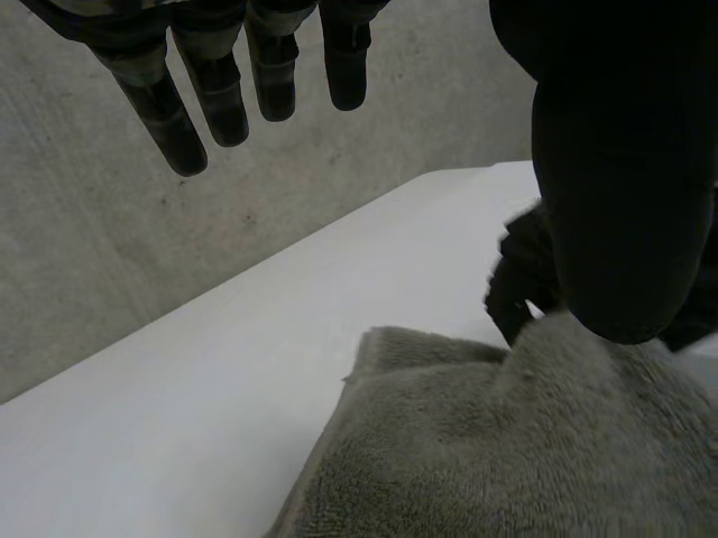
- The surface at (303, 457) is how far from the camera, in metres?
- That's 0.306 metres.
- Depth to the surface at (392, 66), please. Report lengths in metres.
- Its depth is about 0.892 metres.
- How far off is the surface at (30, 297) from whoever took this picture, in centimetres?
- It's roughly 55.5 centimetres from the lens.
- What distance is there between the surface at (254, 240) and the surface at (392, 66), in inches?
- roughly 18.2 inches
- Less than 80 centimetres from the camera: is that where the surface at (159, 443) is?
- yes
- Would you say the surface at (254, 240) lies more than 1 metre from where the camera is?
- no
